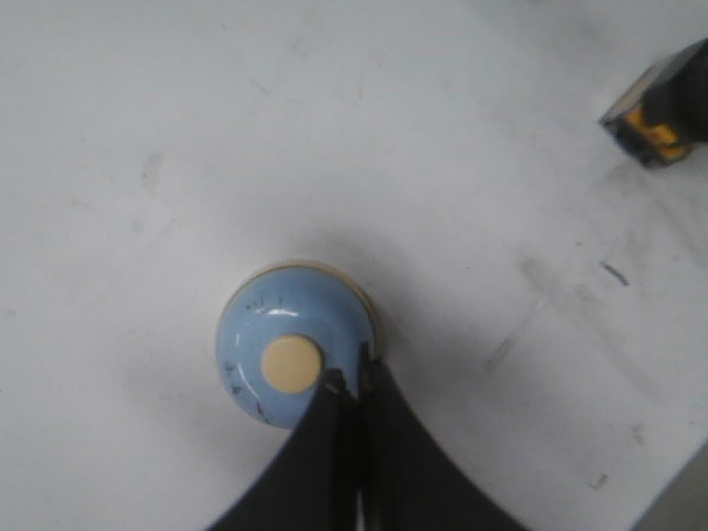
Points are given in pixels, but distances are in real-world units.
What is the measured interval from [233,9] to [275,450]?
17.5 cm

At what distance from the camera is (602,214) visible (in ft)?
0.779

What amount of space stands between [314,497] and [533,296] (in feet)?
0.604

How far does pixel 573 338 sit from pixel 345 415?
0.172m

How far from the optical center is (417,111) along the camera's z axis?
0.755ft

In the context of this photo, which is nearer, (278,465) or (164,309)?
(278,465)

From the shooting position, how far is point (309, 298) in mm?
197

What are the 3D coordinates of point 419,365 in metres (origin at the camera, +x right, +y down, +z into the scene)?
(0.027, 0.041, 0.235)

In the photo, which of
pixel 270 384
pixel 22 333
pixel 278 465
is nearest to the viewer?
pixel 278 465

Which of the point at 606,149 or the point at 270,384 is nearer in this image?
the point at 270,384

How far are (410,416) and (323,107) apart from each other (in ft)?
0.531

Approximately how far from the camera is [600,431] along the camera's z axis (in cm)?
24.2

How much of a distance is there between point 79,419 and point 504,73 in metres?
0.218

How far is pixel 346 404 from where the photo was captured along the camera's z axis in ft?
0.318

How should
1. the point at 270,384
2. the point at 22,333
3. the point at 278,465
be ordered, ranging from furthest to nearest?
the point at 22,333, the point at 270,384, the point at 278,465

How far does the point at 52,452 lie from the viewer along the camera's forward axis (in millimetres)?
226

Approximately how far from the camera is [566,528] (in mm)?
243

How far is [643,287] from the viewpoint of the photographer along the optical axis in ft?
0.788

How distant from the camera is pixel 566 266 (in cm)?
23.7

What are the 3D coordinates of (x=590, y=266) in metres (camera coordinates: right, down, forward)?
(0.097, 0.000, 0.238)

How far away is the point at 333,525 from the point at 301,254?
16.8 cm

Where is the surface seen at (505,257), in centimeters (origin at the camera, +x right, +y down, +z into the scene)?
(6.2, -0.3, 23.6)

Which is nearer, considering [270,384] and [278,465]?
[278,465]
